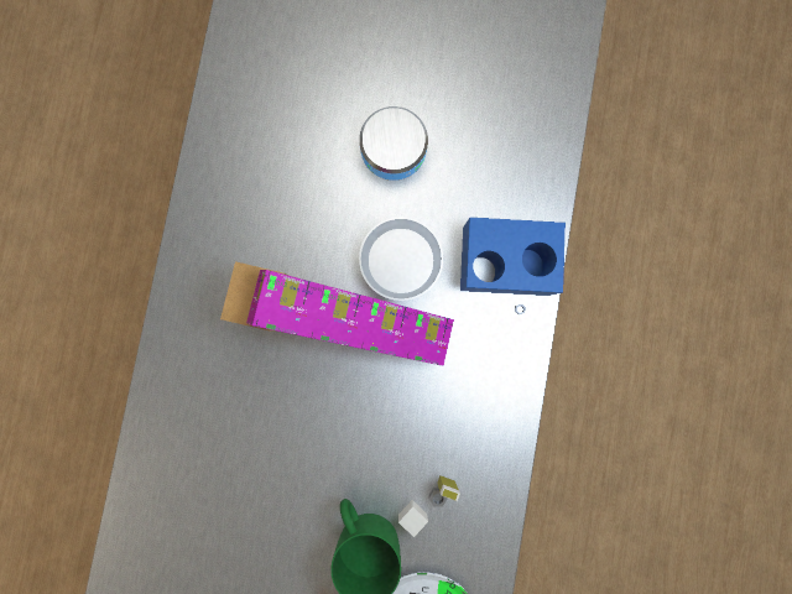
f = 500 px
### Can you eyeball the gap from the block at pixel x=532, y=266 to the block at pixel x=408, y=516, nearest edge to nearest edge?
around 265 mm

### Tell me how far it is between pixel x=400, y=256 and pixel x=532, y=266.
around 169 mm

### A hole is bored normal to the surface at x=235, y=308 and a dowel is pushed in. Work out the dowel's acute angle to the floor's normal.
around 0 deg

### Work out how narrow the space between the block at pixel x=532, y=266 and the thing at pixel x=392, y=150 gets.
around 93 mm

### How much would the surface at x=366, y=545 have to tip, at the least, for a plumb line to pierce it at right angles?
around 0 deg

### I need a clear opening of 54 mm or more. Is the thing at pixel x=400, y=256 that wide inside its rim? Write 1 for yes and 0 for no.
1

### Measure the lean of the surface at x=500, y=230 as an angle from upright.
around 90 deg

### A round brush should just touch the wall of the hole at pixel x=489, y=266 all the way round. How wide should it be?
around 37 mm

